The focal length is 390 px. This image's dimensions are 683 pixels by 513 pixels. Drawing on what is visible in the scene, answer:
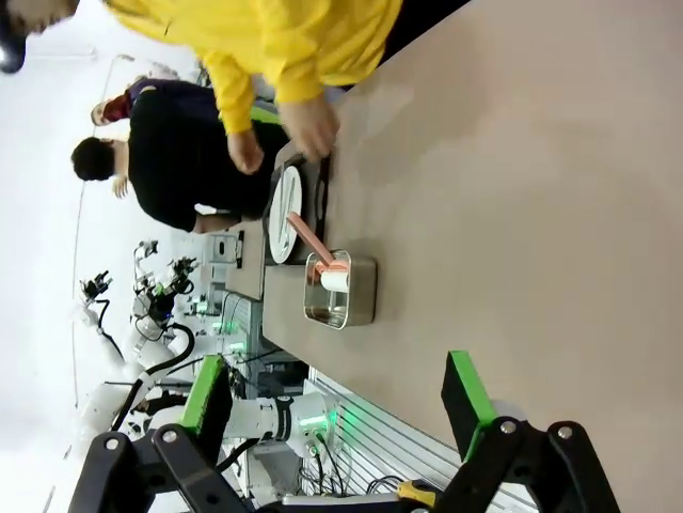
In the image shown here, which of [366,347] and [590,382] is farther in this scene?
[366,347]

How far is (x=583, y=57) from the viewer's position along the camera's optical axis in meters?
0.295

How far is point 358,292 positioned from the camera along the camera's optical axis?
590 millimetres

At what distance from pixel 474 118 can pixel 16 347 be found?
5.297 meters

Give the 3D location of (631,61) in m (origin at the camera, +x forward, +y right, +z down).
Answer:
(0.246, 0.262, -0.183)

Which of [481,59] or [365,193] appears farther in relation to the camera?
[365,193]

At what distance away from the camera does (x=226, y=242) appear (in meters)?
2.568

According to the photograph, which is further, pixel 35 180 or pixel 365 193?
pixel 35 180

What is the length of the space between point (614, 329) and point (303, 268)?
2.377ft

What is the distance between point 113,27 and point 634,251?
5329mm

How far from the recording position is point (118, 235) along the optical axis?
409.4cm

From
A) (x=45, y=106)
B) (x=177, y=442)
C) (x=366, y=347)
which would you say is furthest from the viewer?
(x=45, y=106)

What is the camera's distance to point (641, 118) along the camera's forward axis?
0.245 metres

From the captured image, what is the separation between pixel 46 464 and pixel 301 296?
4.470 meters

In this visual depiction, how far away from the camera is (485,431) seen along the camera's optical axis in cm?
9.5

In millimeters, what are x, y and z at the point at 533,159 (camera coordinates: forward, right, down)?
(361, 198, -107)

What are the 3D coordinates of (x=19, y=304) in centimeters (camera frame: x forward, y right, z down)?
(351.5, -390.0, 49.0)

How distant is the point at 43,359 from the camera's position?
11.995ft

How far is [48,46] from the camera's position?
3376 mm

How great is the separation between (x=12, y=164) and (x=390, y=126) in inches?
199.56

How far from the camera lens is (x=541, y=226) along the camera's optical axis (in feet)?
1.146

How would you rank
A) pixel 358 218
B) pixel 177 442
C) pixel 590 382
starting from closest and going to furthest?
pixel 177 442 → pixel 590 382 → pixel 358 218

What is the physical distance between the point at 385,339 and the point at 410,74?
0.421 meters
